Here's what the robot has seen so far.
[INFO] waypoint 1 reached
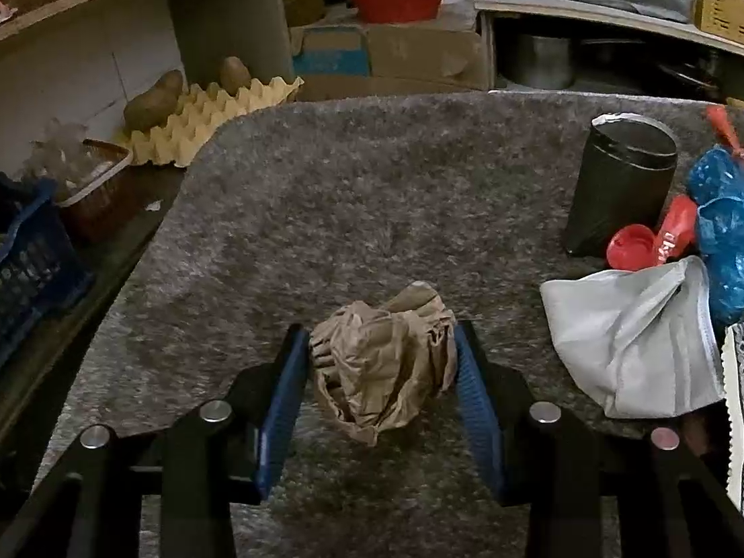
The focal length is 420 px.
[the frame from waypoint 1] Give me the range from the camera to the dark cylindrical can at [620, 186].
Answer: around 19.5 centimeters
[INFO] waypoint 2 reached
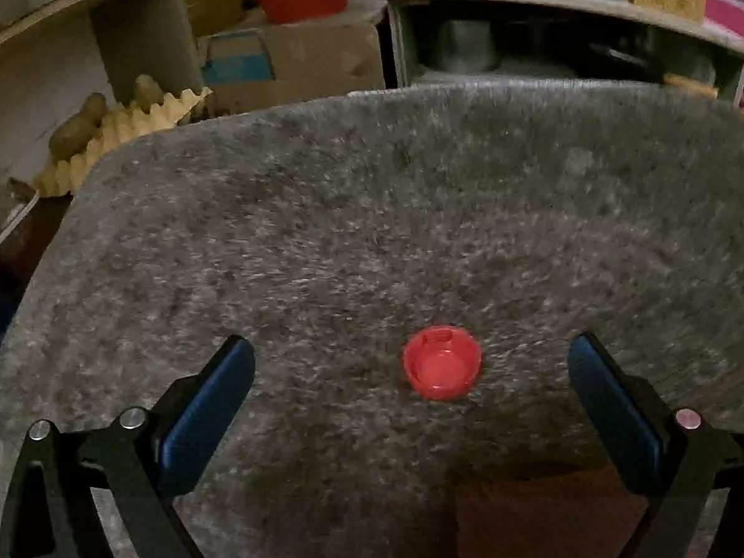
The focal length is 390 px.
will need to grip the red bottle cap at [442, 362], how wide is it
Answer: around 3.1 centimeters
